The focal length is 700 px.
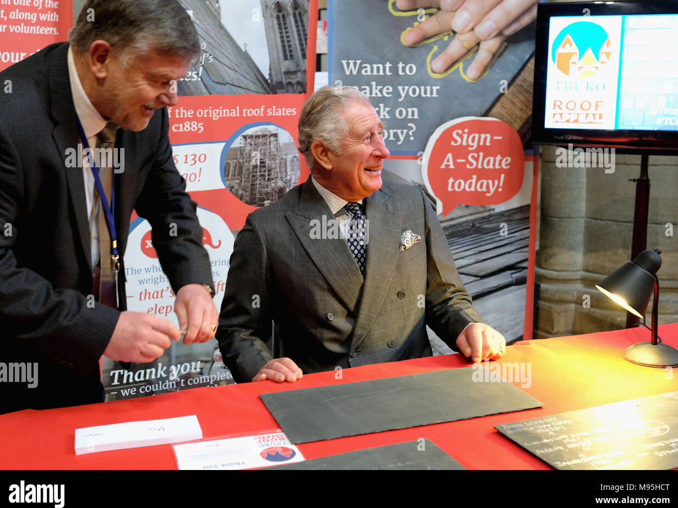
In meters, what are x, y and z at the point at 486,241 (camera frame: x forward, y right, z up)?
(4.46, 0.93, 0.08)

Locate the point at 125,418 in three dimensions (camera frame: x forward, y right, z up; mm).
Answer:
(1770, -537, -414)

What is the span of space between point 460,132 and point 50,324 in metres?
3.11

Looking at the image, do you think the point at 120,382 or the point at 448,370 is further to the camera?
the point at 120,382

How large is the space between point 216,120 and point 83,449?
2.72 meters

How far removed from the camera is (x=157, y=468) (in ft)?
4.95

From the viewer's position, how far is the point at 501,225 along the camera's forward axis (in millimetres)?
4445

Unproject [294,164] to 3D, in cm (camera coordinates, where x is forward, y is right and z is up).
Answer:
(422, -26, 54)

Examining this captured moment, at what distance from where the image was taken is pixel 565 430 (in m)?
1.68

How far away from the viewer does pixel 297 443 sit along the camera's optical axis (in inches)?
63.9

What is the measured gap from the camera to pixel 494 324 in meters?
4.53

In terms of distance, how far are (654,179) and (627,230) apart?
382mm

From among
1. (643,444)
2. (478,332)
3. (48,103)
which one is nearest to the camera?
(643,444)

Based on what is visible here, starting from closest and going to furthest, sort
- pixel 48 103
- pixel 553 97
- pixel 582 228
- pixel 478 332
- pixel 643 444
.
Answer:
pixel 643 444 < pixel 48 103 < pixel 478 332 < pixel 553 97 < pixel 582 228

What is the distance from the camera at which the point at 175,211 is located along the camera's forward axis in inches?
89.0

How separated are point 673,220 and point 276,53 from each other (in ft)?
8.97

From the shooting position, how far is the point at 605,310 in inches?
187

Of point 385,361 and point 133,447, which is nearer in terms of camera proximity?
point 133,447

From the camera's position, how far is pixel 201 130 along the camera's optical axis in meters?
3.99

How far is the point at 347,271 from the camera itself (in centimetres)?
256

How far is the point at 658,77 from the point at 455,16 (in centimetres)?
119

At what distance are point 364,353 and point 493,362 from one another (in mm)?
532

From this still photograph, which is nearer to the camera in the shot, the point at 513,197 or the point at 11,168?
the point at 11,168
